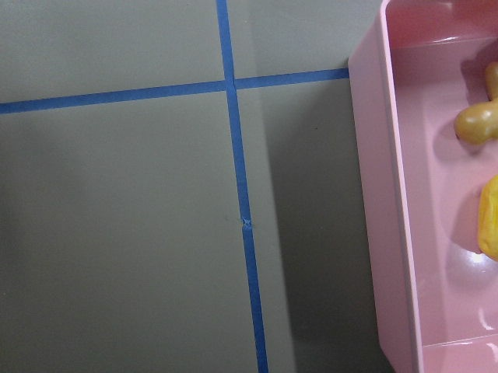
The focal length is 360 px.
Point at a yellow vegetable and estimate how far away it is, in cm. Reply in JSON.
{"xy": [488, 205], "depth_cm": 34.3}
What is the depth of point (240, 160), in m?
0.355
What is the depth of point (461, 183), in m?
0.361
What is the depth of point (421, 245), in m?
0.363
